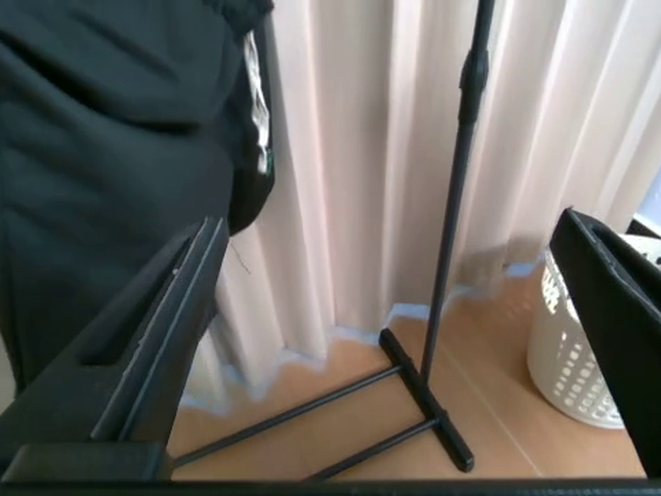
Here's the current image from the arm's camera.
Query: Does the point at x=592, y=81 lie farther from the camera than the point at x=475, y=382? Return a boolean.
Result: false
Query: How far does the camera sit from the point at x=281, y=367? Answer in a sentence.
Result: In camera coordinates, the point at x=281, y=367 has a depth of 123.5 cm.
Query: depth of the point at x=457, y=411
Answer in a sentence.
Result: The camera is separated from the point at x=457, y=411 by 110.4 cm.
Query: Measure the straight-line distance from the point at x=603, y=53 to the point at x=455, y=33. Answer in a sentence.
Result: Measured point to point, the point at x=603, y=53 and the point at x=455, y=33 are 39.2 cm apart.
Query: Can you tell me whether the point at x=603, y=53 or the point at x=455, y=33 is closer to the camera? Answer in a sentence.
Result: In the comparison between the point at x=603, y=53 and the point at x=455, y=33, the closer to the camera is the point at x=455, y=33.
Query: At what distance from the camera does the point at x=596, y=130 appear? Answer in a sentence.
Result: The estimated depth of the point at x=596, y=130 from the camera is 110.9 cm.
Query: Not the pixel distance, the real one: how far is the point at x=475, y=382 from the point at x=281, y=367? Answer in a sentence.
Result: Between the point at x=475, y=382 and the point at x=281, y=367, the distance is 51.8 cm.
